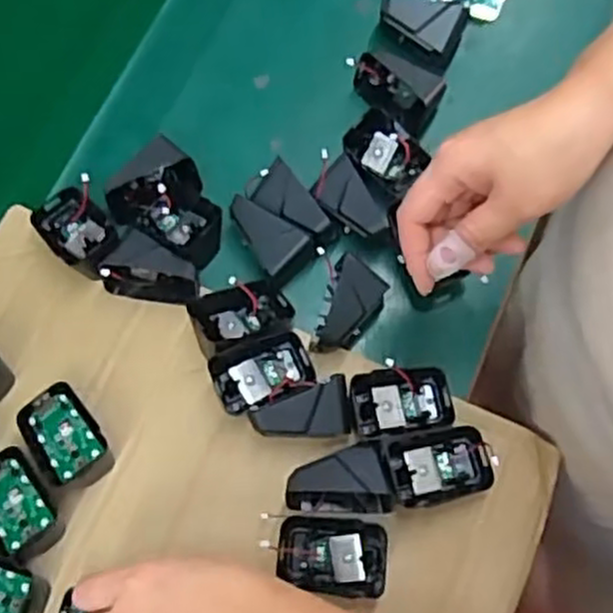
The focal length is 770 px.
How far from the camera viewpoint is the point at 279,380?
531 millimetres

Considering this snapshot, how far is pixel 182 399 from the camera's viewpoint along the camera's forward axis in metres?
0.54

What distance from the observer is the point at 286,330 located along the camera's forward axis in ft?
1.73

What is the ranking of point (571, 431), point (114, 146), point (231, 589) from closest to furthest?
point (231, 589), point (571, 431), point (114, 146)

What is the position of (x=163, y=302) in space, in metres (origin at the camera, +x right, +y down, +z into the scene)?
(-0.106, -0.003, 0.562)

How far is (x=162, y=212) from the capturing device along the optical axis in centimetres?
56.5

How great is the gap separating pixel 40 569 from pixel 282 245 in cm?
26.9

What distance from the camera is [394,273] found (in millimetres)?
585

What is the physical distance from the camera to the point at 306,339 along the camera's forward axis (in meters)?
0.55

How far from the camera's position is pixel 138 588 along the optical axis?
1.350 ft

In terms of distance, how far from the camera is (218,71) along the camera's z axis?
61.0 centimetres

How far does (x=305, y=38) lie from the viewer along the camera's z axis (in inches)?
24.56

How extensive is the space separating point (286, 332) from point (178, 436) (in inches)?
4.07

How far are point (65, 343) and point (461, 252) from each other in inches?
11.82

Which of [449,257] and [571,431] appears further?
[571,431]

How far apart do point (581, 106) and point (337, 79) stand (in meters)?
0.30

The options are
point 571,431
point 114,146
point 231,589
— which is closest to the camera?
point 231,589

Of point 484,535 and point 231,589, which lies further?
point 484,535

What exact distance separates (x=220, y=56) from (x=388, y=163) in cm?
16.6

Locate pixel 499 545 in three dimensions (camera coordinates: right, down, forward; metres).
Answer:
(0.126, 0.156, 0.510)

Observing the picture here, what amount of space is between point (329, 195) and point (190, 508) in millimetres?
239

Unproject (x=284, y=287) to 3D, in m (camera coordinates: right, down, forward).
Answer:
(-0.016, -0.014, 0.558)

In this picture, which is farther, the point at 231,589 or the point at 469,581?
the point at 469,581
